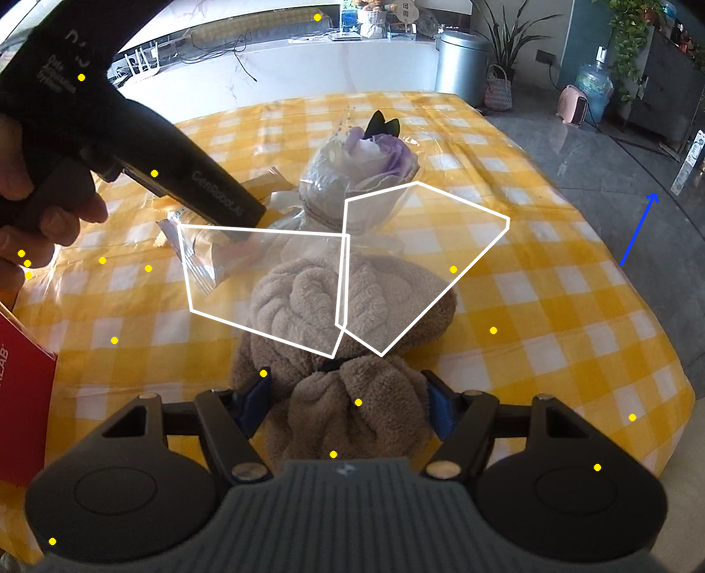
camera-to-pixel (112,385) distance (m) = 0.172
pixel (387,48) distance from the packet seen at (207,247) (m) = 1.515
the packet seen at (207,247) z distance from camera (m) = 0.188
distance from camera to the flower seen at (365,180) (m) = 0.153
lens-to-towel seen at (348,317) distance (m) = 0.129
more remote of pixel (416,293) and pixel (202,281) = pixel (202,281)
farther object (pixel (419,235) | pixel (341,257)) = pixel (419,235)
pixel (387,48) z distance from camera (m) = 1.190
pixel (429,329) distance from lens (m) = 0.136
